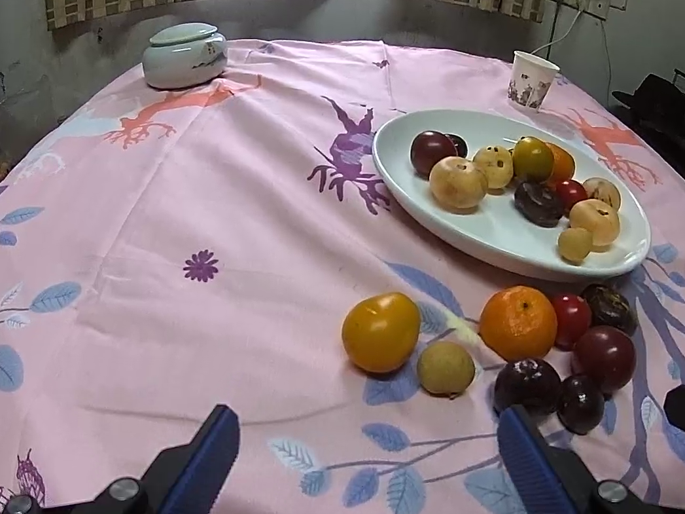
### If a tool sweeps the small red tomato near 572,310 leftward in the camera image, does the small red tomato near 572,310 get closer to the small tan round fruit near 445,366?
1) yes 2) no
1

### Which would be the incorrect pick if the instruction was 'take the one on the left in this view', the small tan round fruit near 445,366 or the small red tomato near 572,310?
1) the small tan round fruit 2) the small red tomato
2

